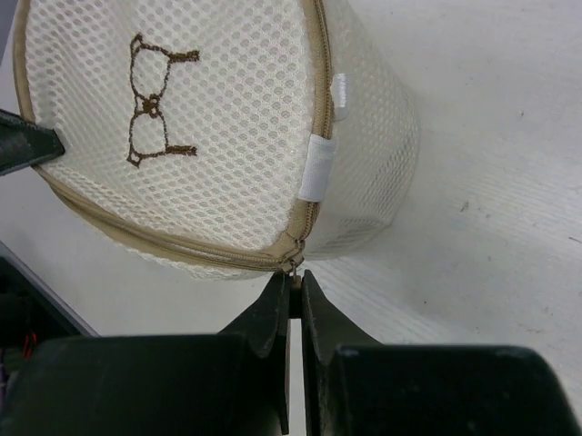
Operator: Point to the laundry bag, then give the depth in millimeters. If it isn't there, say 'unknown'.
Robot: (209, 136), 139 millimetres
Operator: Is point (93, 36) more in the foreground than point (168, 309)?
Robot: Yes
